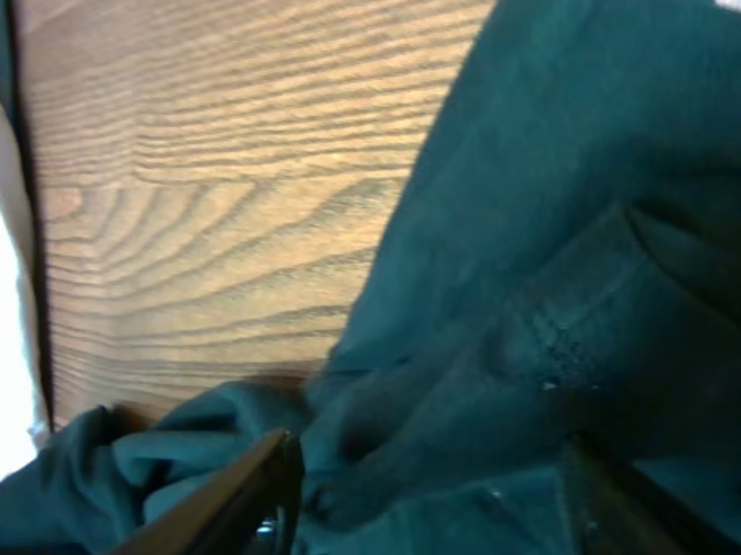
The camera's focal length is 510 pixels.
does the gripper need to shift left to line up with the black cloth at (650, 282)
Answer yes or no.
No.
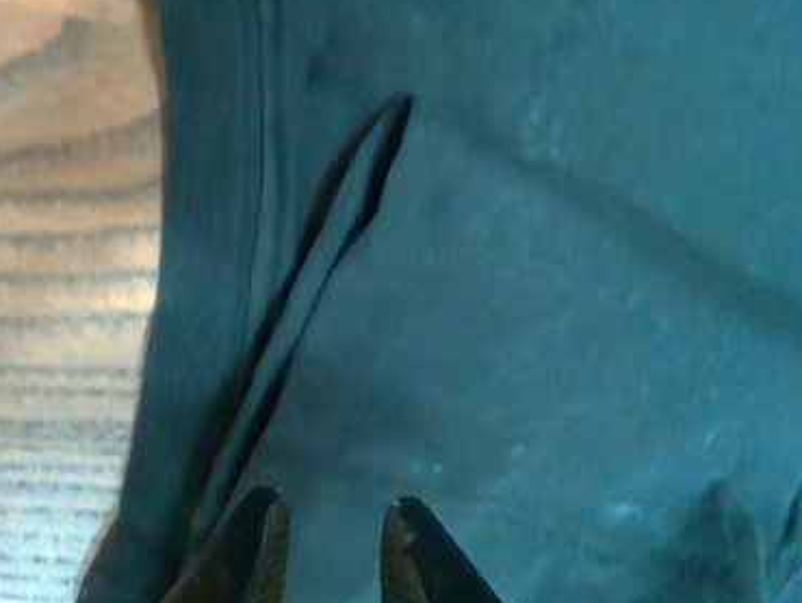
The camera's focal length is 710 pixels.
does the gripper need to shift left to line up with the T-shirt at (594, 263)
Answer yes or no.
No.
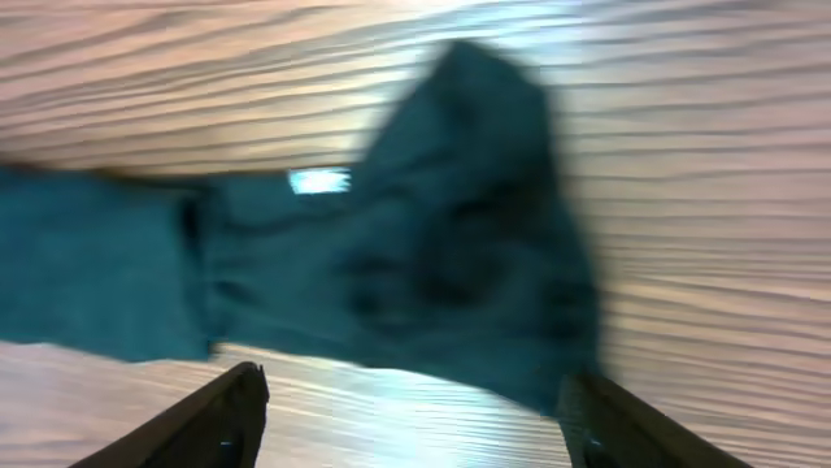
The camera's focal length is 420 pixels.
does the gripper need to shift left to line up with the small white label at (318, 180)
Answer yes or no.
Yes.
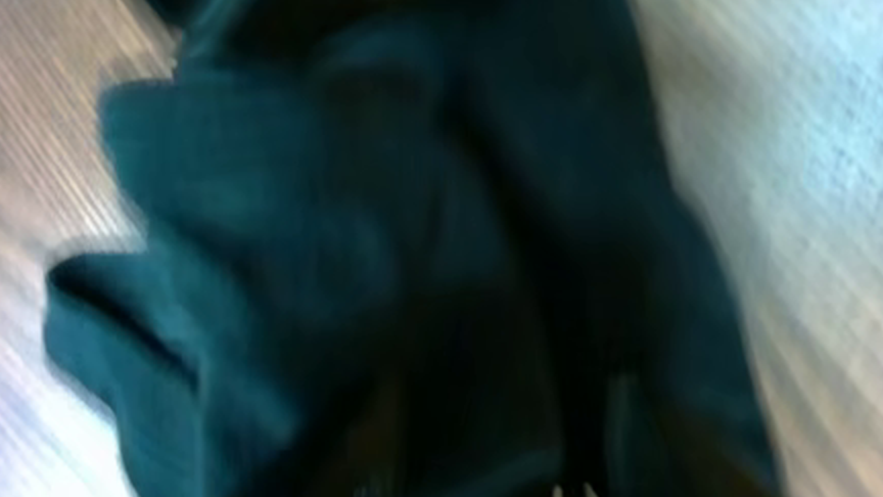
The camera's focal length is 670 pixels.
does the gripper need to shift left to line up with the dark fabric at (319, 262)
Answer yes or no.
Yes.
